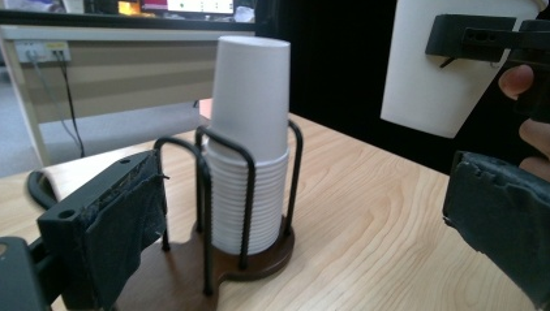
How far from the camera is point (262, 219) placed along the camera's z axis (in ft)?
0.836

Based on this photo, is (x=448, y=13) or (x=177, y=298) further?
(x=177, y=298)

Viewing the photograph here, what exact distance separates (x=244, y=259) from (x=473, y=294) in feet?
0.719

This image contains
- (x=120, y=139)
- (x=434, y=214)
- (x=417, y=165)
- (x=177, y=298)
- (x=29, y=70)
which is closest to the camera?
(x=177, y=298)

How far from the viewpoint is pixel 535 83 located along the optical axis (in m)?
0.193

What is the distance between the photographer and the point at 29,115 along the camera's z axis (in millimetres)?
1207

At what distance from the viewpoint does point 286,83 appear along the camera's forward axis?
22.2cm

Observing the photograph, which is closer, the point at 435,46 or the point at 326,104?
the point at 435,46

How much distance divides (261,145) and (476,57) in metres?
0.148

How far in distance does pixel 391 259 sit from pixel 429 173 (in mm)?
245

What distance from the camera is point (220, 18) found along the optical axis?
2028 mm

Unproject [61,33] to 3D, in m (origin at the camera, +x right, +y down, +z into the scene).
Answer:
(-0.883, -0.508, 1.161)

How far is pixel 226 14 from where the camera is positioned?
2038mm

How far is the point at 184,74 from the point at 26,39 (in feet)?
2.302

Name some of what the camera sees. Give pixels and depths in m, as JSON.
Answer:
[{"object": "held cup", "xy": [434, 70], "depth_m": 0.184}]

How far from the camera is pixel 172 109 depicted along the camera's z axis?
250.6 cm

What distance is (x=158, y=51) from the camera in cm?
148.6

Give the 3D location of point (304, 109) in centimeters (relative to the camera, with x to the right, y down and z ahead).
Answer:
(15.9, -24.7, 153.3)
